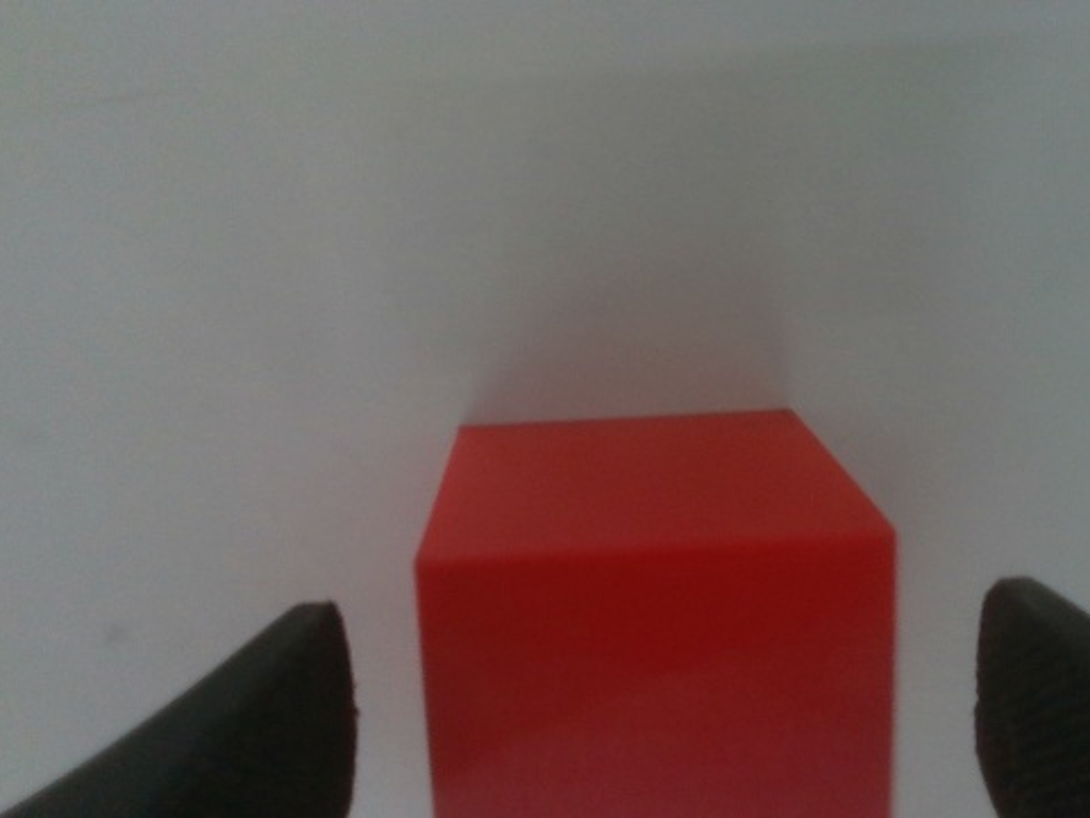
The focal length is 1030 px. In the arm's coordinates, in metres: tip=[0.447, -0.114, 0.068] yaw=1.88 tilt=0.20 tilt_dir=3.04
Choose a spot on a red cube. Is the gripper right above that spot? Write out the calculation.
Red cube: pixel (659, 610)
Where the gripper would land: (683, 661)
Offset right in the picture ~ -0.004 m
Offset up in the picture ~ 0.012 m
Picture right, in the arm's axes = (cos(yaw), sin(yaw)) = (cos(1.88), sin(1.88)) = (-0.304, 0.953)
Picture up, in the arm's axes = (-sin(yaw), cos(yaw)) = (-0.953, -0.304)
Move = offset right * picture right + offset up * picture up = -0.004 * (-0.304, 0.953) + 0.012 * (-0.953, -0.304) = (-0.010, -0.007) m
Goal = tip + move = (0.447, -0.114) + (-0.010, -0.007) = (0.437, -0.121) m
Length of the move = sqrt((-0.010)**2 + (-0.007)**2) = 0.012 m
Lined up (within 0.02 m)? 0.012 < 0.02, so yes
